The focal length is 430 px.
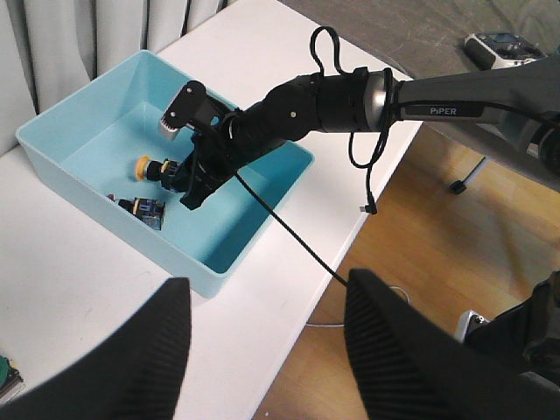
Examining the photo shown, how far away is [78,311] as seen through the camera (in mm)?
528

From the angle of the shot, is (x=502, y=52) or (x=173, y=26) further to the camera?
(x=502, y=52)

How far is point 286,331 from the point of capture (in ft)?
1.893

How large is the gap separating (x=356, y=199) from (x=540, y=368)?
13.82 inches

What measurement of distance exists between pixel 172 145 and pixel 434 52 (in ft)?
2.345

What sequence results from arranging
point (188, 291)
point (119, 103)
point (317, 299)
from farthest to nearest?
point (119, 103) → point (317, 299) → point (188, 291)

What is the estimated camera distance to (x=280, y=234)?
0.653m

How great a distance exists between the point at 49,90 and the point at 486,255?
5.612ft

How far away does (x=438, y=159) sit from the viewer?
2042 millimetres

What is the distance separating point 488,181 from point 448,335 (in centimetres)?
216.7

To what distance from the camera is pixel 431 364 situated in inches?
3.16

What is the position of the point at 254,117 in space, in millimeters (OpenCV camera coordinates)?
(-27, -76, 448)

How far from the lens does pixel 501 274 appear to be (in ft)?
5.752

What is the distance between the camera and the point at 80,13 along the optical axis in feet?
2.031

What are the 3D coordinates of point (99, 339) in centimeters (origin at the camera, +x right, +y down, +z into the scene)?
(-21.5, 17.7, 51.6)

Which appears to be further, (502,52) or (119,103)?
(502,52)

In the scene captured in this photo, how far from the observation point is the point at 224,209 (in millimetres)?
651

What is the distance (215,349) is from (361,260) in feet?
3.779

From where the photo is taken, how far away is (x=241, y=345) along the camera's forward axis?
1.810 ft

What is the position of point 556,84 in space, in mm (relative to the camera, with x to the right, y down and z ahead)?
(200, -76, 311)

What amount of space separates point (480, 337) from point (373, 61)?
63.6cm

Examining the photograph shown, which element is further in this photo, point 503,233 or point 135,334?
point 503,233

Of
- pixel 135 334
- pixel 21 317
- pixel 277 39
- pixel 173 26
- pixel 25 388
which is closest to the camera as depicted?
pixel 135 334
